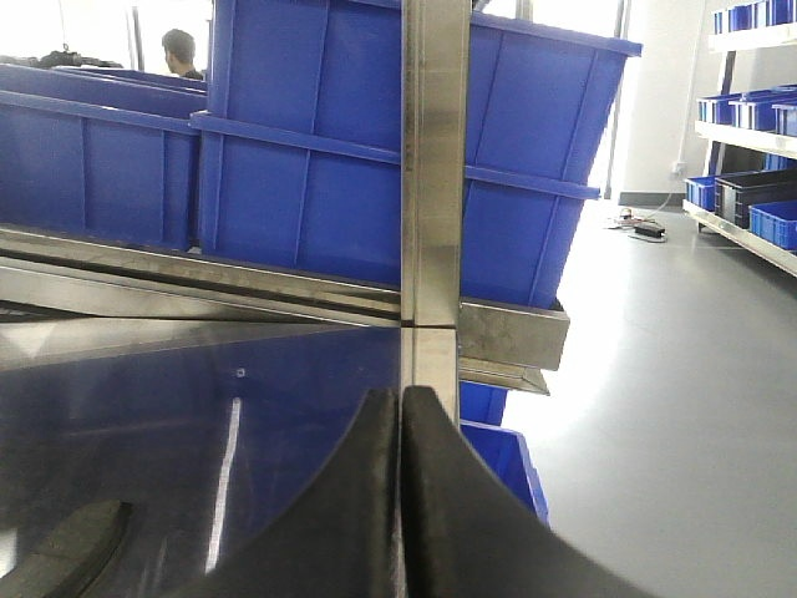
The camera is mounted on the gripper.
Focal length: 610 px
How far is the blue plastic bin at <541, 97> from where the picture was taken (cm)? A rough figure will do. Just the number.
70

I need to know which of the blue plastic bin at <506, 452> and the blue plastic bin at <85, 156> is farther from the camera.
blue plastic bin at <506, 452>

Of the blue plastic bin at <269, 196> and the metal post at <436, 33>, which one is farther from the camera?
blue plastic bin

